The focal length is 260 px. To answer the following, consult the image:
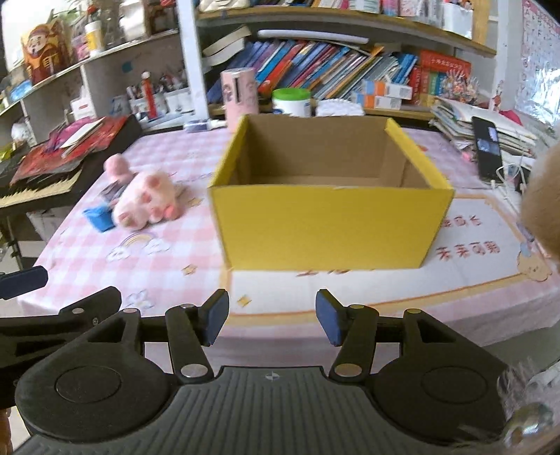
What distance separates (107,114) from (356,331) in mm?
1034

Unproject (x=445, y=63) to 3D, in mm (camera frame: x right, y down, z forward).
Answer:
(578, -557, 580)

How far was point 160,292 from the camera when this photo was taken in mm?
291

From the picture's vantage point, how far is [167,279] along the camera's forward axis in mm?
305

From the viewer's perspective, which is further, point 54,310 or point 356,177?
point 356,177

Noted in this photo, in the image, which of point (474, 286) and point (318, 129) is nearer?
point (474, 286)

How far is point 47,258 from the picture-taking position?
0.34 m

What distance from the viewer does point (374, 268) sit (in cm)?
29.6

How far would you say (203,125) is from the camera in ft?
2.14

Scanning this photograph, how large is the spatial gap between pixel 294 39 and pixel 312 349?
752 millimetres

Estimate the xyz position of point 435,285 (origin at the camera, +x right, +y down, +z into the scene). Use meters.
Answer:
(0.205, 0.066, 0.273)

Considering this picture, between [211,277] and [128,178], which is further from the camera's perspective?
[128,178]

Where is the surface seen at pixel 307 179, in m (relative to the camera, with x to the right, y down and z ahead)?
(0.066, -0.092, 0.451)

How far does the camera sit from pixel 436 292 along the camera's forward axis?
26.5 cm

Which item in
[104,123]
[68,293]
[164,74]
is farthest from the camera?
[164,74]

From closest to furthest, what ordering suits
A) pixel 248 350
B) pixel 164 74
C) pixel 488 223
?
1. pixel 248 350
2. pixel 488 223
3. pixel 164 74

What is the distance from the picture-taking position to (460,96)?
1.946ft

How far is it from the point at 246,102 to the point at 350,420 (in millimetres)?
642

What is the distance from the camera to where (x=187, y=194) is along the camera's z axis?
0.44 m

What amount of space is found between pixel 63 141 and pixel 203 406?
2.988 feet

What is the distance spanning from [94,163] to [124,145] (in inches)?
5.03

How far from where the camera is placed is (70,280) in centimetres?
30.4

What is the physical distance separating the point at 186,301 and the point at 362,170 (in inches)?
14.03
